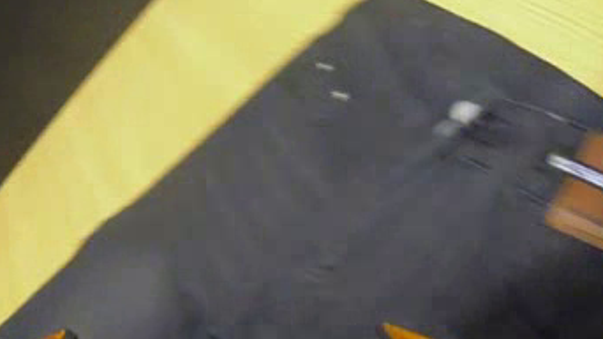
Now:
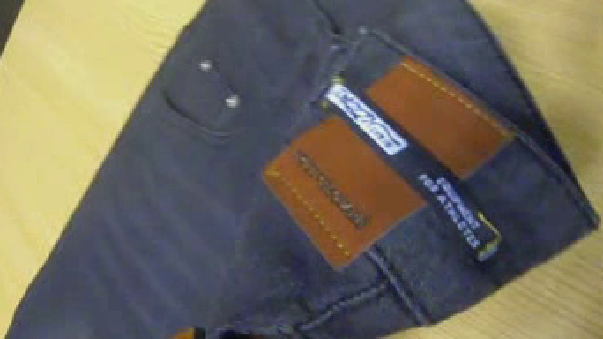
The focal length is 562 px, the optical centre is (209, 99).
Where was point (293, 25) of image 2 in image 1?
[405, 50]
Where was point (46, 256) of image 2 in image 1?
[129, 201]
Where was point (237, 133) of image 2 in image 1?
[338, 118]
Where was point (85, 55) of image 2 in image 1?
[218, 43]
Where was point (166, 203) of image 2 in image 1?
[264, 169]
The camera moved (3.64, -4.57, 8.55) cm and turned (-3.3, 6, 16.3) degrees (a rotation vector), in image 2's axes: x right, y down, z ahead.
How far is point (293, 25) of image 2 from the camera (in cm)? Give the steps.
Same point in image 1: (405, 50)
Lens distortion: too large to triangulate
Depth ~ 30.4 cm
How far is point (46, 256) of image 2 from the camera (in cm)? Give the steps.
Same point in image 1: (129, 201)
Lens distortion: too large to triangulate
Depth ~ 45.9 cm
